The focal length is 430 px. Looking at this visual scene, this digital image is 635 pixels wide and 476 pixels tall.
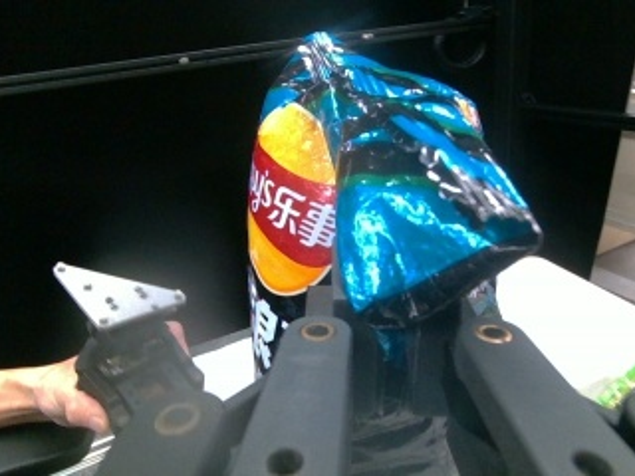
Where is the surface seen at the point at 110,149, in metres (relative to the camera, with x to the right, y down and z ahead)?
(-0.547, -0.234, 1.169)

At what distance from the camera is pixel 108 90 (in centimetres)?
112.8

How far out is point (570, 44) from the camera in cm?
121.9

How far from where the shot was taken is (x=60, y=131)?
1.120m

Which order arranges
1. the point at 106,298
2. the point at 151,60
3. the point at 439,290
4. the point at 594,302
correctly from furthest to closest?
the point at 151,60 → the point at 594,302 → the point at 106,298 → the point at 439,290

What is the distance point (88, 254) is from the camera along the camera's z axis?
123.2 cm

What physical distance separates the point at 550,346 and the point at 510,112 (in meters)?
1.162

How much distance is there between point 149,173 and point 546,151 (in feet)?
4.041

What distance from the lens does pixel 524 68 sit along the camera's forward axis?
1376 mm

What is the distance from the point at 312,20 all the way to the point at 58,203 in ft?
2.848

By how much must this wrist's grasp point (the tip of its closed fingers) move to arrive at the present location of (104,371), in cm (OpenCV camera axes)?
(-16.7, 9.0, 20.4)

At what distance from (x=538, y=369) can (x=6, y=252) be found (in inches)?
54.66

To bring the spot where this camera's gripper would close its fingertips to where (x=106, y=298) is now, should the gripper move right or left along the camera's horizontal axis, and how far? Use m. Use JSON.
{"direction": "left", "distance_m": 0.164}

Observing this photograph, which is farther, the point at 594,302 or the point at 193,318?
the point at 193,318

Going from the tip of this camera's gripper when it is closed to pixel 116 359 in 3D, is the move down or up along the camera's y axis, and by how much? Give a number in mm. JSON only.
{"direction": "down", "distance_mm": 83}

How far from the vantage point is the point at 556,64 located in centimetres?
127.6

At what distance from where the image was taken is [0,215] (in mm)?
1135

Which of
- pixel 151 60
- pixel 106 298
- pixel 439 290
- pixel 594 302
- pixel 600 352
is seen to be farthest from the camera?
pixel 151 60

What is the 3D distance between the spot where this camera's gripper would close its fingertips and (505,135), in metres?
1.540

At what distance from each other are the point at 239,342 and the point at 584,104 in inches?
48.34

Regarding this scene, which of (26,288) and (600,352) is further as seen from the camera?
(26,288)

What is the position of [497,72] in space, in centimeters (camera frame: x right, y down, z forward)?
(61.4, -56.6, 143.4)

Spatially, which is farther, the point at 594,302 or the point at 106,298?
the point at 594,302

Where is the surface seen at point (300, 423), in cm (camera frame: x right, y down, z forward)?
(-0.2, 2.3, 5.3)

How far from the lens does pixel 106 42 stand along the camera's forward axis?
1105mm

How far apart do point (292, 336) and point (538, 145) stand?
1556 millimetres

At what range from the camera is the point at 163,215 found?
126.8cm
